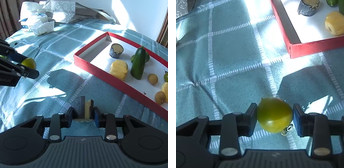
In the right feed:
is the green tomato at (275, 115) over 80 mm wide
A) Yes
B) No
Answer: B)
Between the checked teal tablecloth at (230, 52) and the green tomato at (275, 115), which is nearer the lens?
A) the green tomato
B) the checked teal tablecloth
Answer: A)
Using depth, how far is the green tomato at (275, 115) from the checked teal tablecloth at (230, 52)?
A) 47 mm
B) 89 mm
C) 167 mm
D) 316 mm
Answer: C)
